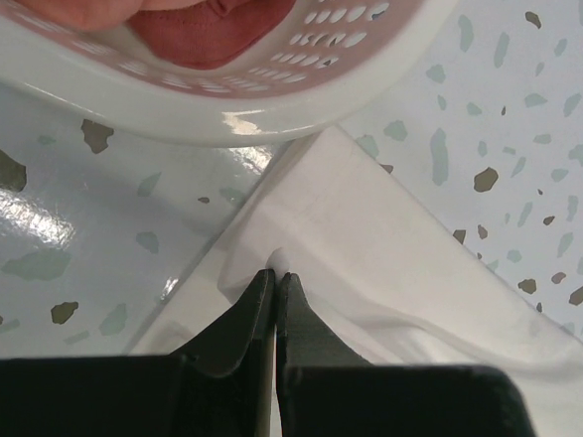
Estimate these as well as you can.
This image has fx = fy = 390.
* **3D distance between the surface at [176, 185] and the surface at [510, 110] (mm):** 197
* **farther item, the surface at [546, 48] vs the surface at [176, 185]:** surface at [546, 48]
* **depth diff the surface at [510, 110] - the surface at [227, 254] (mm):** 37
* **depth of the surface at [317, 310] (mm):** 213
